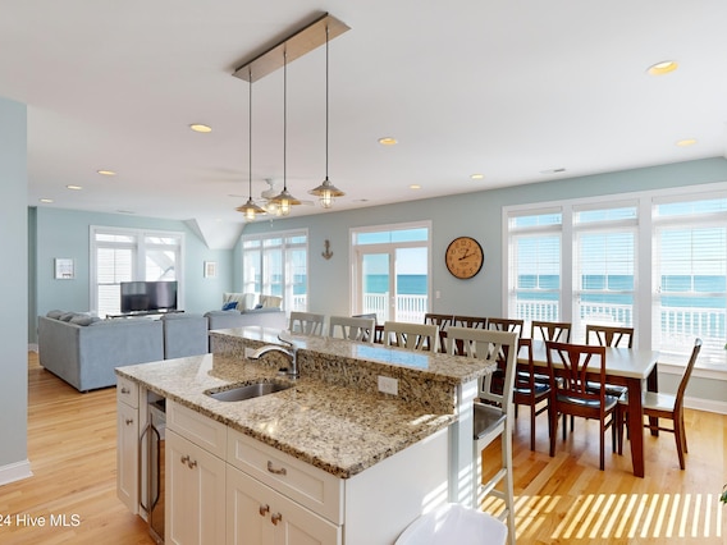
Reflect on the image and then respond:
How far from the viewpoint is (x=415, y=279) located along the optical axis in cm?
692

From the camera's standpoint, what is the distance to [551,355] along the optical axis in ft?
10.7

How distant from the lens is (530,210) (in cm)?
546

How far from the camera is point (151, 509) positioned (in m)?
2.24

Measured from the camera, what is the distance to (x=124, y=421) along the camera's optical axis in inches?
95.9

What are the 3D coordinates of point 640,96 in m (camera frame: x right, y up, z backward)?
(1.89, 1.20, -2.75)

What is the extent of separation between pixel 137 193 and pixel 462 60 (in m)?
5.79

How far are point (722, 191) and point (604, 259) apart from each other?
128 cm

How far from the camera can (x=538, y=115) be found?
10.2ft

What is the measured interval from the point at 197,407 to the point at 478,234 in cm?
495

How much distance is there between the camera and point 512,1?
5.92 feet

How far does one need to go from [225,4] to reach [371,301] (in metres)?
5.99

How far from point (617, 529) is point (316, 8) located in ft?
10.5

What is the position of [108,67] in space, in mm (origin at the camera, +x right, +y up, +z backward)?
(-1491, 1202, -2451)

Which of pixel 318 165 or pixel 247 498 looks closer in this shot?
pixel 247 498

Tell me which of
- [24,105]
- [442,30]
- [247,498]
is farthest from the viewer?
[24,105]

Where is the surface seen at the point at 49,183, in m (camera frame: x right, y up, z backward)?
(-4.23, 1.20, -5.68)

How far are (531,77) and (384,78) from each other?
0.91m

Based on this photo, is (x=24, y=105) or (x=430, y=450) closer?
(x=430, y=450)

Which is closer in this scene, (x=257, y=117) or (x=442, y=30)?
(x=442, y=30)

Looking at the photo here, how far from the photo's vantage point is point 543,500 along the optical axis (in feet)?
8.63

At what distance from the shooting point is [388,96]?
2.81 meters

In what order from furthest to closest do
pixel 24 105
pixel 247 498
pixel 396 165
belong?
pixel 396 165 → pixel 24 105 → pixel 247 498
